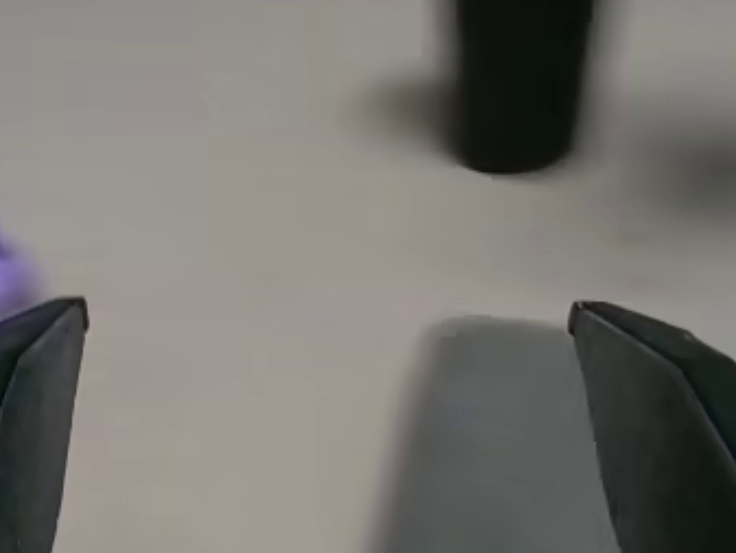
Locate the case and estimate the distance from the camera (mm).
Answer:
[501,492], 207 mm

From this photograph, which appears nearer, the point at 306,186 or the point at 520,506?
the point at 520,506

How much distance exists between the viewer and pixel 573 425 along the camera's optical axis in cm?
22.2

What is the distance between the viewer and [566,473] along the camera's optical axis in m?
0.211

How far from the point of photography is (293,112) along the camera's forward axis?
1.433 feet

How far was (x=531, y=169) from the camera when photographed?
0.382m

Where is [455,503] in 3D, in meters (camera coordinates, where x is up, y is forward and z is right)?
(-0.053, 0.206, 0.020)

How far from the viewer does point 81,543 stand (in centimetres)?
22.9

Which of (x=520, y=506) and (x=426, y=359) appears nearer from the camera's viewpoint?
(x=520, y=506)

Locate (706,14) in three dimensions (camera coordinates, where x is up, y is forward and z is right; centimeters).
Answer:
(14.8, 50.1, 18.8)

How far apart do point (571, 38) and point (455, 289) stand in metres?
0.121

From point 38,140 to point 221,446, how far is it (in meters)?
0.252

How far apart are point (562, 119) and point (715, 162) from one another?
6.3 cm

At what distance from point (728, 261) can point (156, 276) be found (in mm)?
207

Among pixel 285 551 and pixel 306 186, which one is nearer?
pixel 285 551

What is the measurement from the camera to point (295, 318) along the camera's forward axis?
0.994 ft

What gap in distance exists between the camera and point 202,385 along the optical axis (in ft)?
0.910

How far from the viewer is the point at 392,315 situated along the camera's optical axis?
0.302 meters
